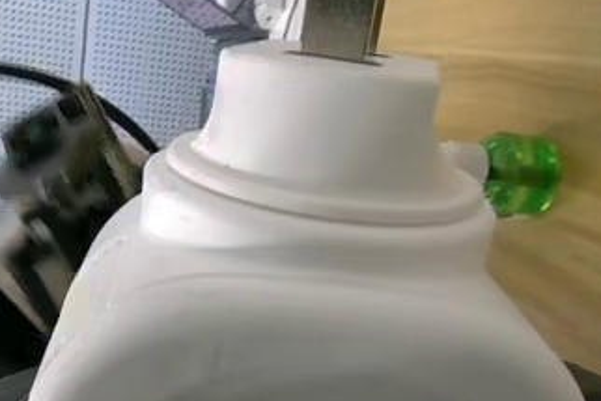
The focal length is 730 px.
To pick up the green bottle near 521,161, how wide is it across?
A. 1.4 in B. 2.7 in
A

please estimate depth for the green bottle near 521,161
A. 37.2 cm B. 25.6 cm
A

